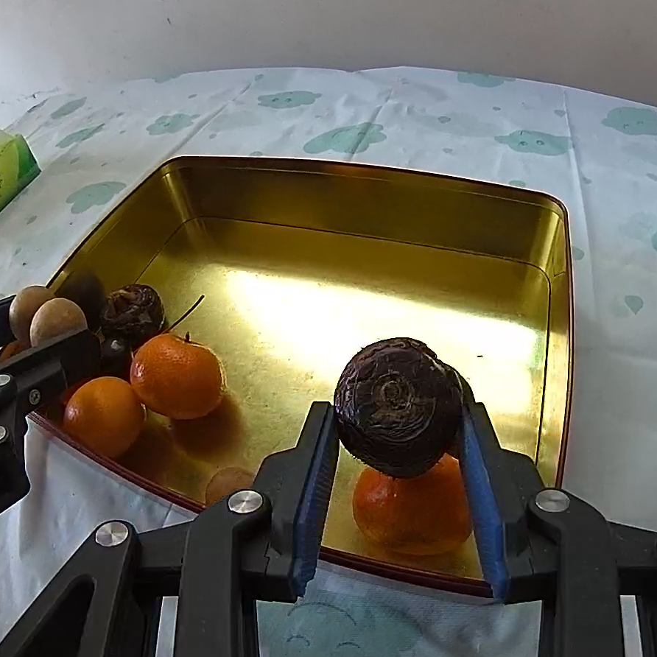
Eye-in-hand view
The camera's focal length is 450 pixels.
1. Does a tool sliding straight from the dark shrivelled fruit seen at <397, 399> to the orange seen at <176, 376> move toward the image's left edge?
Yes.
2. A mislabeled point sits on the orange seen at <176, 376> although it was supposed to mark the dark shrivelled fruit seen at <397, 399>. Is the mistake an offset to the left or right?
Left.
3. If someone said the dark shrivelled fruit seen at <397, 399> is farther from the camera than the orange seen at <176, 376>, would they be wrong or right?
Wrong.
4. Consider two claims. First: the orange seen at <176, 376> is farther from the lens than the dark shrivelled fruit seen at <397, 399>. Second: the dark shrivelled fruit seen at <397, 399> is farther from the lens than the orange seen at <176, 376>. Which one is wrong, the first claim or the second claim?
The second claim.
